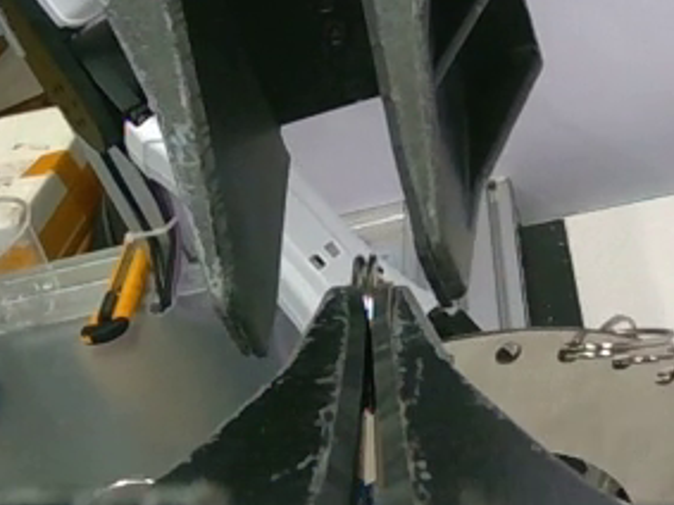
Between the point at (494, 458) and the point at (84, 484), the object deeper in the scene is the point at (84, 484).
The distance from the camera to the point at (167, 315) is 85.0 cm.
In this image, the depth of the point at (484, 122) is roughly 21.1 cm.
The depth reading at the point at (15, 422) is 81.4 cm.
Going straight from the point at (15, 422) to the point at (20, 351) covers 8.4 cm.
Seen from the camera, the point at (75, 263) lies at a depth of 94.6 cm.
